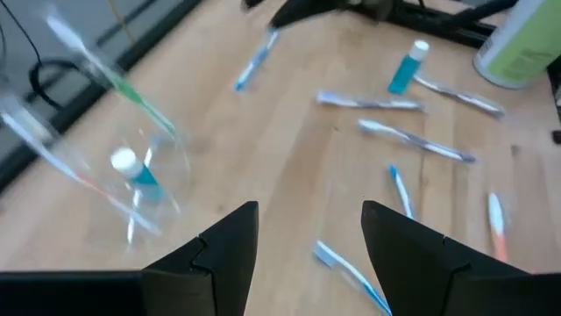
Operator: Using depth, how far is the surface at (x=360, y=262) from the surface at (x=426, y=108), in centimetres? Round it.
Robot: 30 cm
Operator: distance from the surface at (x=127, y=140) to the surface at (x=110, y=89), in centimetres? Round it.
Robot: 11 cm
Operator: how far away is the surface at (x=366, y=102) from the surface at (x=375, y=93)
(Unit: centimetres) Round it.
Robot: 3 cm
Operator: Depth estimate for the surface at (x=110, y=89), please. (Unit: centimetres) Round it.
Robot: 44 cm
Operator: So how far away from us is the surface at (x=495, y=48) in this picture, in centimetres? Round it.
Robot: 50 cm
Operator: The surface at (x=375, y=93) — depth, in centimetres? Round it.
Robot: 49 cm
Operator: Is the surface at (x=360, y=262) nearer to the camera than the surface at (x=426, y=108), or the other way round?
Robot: the surface at (x=360, y=262)
